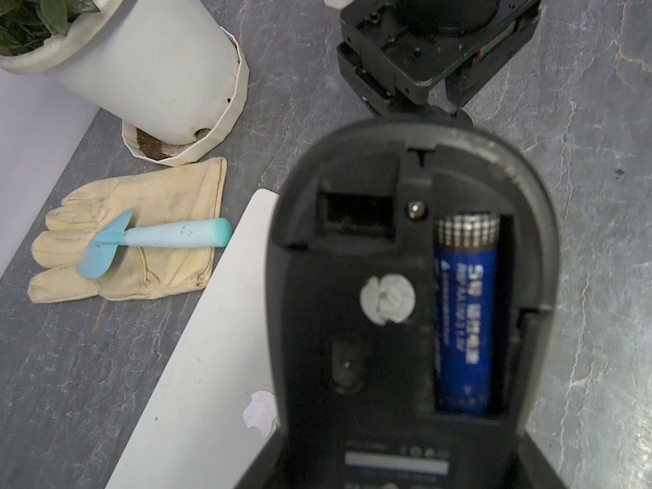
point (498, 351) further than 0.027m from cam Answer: yes
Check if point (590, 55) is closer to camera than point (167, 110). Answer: yes
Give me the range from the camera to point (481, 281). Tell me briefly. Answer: The depth is 0.06m.
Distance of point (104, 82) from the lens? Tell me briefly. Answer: 0.33m from the camera.
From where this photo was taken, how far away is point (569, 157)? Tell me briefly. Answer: Approximately 0.23m.
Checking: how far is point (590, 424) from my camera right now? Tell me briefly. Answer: 0.19m.
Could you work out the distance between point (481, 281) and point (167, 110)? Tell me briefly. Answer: Around 0.38m, point to point.
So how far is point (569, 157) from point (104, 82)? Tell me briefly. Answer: Somewhere around 0.38m.
